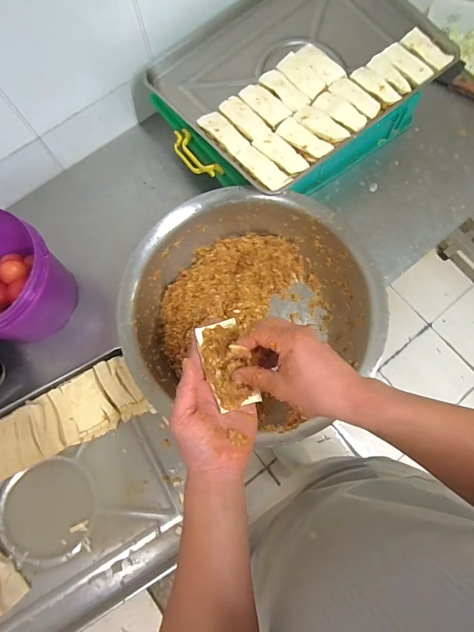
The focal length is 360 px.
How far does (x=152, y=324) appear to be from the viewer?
2.364 feet

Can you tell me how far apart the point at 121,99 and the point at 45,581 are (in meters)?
1.00

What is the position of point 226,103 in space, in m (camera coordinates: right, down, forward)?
(-0.019, -0.443, 0.741)

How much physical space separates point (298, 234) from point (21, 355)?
0.64 metres

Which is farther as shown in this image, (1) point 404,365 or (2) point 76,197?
(1) point 404,365

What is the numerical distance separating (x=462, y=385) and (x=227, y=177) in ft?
4.32

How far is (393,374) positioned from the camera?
148.1 cm

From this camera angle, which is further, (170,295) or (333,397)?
(170,295)

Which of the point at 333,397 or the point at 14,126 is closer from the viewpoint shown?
the point at 333,397

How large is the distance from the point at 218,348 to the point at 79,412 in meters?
0.41

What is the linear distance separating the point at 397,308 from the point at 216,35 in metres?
1.25

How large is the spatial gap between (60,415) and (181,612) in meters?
0.47

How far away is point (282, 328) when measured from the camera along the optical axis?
0.40 meters

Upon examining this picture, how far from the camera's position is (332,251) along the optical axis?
2.326ft

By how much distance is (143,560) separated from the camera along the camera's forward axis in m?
0.69

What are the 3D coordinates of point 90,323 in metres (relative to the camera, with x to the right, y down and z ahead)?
(-0.337, 0.018, 0.845)

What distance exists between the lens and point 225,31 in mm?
772

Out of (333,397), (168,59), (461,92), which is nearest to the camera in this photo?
(333,397)

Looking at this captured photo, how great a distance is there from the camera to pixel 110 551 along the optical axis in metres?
0.69

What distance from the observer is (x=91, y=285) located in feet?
2.76

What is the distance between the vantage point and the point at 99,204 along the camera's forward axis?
845 millimetres

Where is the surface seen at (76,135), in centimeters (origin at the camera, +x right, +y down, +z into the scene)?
(-35.8, -40.6, 81.5)

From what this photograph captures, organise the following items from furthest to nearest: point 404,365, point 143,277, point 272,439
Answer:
point 404,365 > point 143,277 > point 272,439
